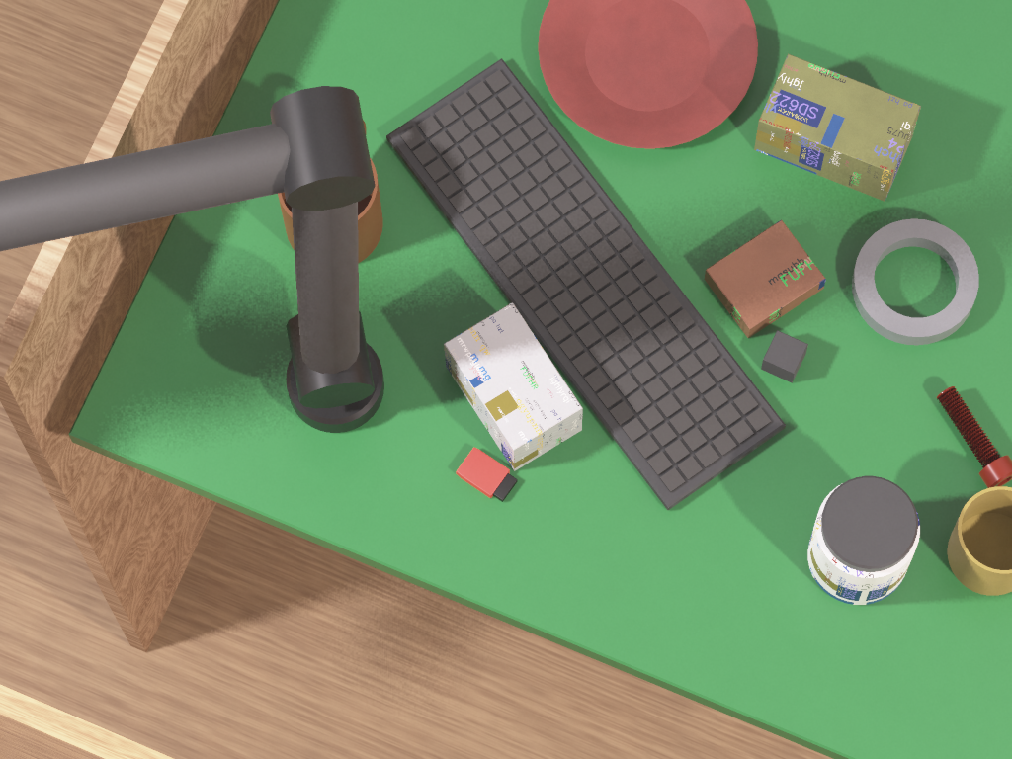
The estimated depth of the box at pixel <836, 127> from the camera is 10.1 ft.
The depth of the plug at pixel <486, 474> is 10.0 ft.
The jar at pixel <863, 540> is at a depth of 9.6 ft.
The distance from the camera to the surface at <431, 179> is 10.3 ft.
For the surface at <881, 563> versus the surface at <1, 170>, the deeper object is the surface at <1, 170>.
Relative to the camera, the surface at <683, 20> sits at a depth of 10.5 ft.
